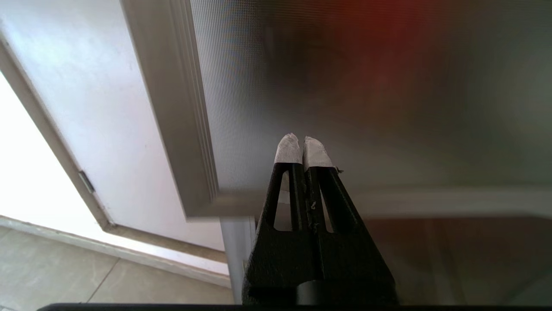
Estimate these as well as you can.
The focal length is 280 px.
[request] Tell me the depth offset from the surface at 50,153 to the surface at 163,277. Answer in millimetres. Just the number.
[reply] 321
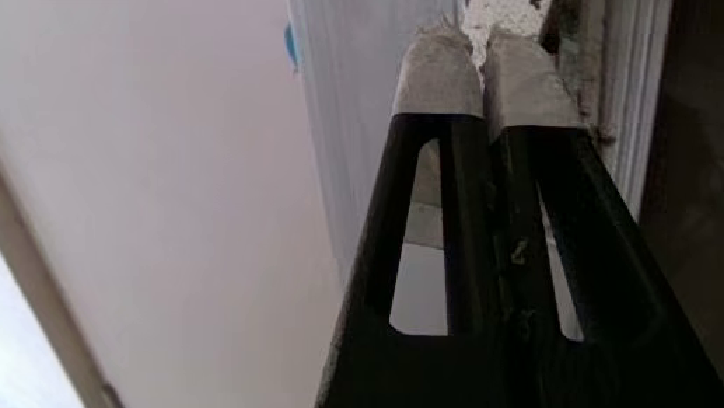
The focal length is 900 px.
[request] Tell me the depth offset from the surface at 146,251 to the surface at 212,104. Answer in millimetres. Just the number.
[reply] -245
